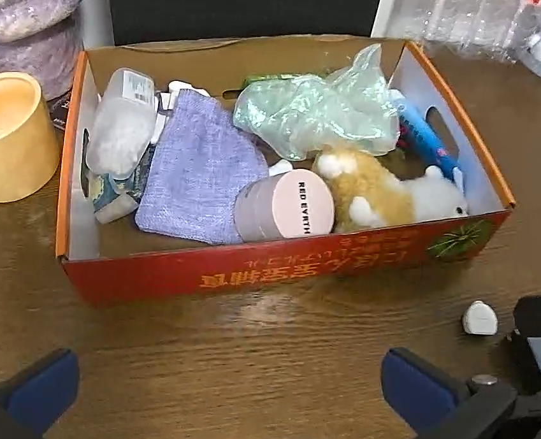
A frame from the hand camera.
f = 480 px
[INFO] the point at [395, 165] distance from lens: 16.9 inches.
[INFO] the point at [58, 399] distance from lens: 4.6 inches.
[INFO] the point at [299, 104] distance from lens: 13.9 inches.
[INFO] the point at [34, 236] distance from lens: 14.1 inches.
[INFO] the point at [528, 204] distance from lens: 17.1 inches.
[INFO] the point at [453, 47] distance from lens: 23.2 inches.
